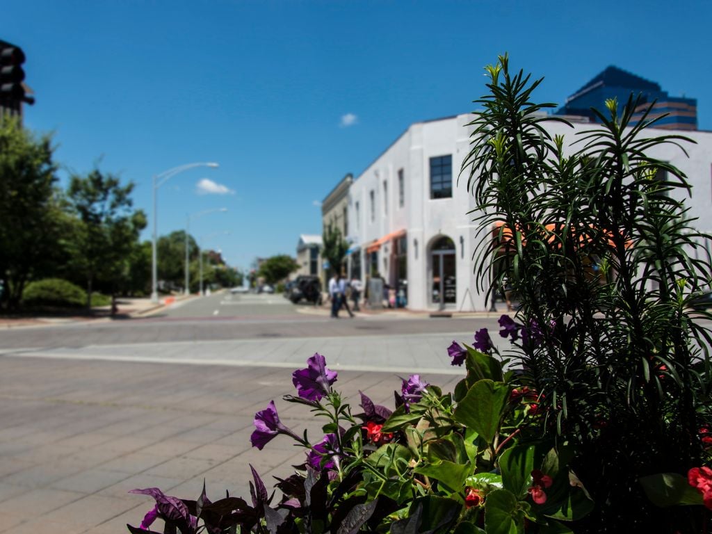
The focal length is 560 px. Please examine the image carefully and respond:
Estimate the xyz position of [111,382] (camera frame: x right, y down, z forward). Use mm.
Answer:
(-3421, 1611, 7777)

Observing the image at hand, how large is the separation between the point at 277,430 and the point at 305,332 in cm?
1334

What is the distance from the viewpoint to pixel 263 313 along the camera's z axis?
27.6 meters

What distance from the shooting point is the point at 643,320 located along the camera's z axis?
1.47 meters

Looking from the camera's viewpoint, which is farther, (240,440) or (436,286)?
(436,286)

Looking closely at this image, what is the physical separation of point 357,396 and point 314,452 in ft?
13.6

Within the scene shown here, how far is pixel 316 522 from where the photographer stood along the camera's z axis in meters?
1.50

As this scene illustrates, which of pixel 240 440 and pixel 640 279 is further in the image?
pixel 240 440

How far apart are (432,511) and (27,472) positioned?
12.7 ft

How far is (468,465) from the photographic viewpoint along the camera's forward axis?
1.59m

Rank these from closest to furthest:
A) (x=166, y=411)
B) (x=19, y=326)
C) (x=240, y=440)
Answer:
(x=240, y=440)
(x=166, y=411)
(x=19, y=326)

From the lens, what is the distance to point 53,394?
703 cm

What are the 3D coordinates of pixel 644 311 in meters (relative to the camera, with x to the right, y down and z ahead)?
(0.79, 0.12, 1.52)

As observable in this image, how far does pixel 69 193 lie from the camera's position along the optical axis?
24422mm

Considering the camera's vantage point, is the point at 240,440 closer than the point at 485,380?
No

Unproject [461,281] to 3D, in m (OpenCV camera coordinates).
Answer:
(3.95, 0.53, 20.83)

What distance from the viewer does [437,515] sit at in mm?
1418

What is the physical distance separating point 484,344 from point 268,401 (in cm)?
430

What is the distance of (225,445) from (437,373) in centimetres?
336

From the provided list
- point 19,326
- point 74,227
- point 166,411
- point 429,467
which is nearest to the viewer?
point 429,467

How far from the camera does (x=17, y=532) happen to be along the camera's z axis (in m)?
3.06

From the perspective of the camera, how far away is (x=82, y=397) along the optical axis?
22.2 feet

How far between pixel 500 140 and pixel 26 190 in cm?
2454
